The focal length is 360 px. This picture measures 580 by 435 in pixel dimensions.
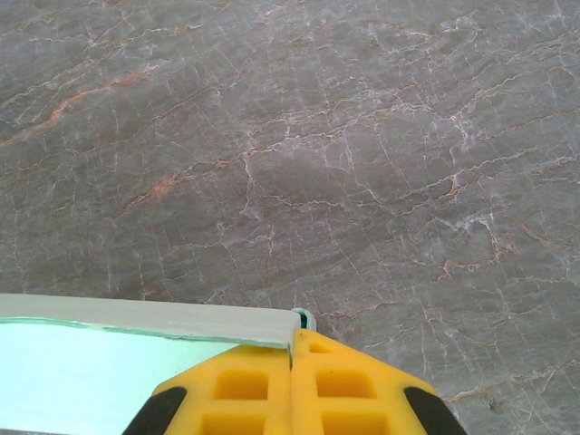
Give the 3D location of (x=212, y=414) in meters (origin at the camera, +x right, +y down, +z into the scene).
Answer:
(-0.013, 0.033, 0.058)

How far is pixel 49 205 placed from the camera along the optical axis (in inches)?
9.79

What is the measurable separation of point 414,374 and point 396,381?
15.1 cm

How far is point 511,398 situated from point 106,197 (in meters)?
0.28

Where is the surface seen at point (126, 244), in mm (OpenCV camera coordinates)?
(-111, 20, 235)

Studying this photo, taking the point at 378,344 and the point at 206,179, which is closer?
the point at 378,344

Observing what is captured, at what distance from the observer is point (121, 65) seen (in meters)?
0.28

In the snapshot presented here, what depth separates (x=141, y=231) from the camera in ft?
0.78

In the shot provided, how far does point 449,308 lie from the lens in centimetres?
20.5

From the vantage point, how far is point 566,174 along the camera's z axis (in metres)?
0.22

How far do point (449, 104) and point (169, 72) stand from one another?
0.21 metres

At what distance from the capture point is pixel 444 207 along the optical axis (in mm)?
224

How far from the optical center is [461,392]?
19.1 cm

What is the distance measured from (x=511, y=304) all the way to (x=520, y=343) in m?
0.02

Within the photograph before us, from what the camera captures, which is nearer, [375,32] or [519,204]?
[519,204]

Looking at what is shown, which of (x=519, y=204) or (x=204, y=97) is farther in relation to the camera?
(x=204, y=97)

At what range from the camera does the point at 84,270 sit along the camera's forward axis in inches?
9.12
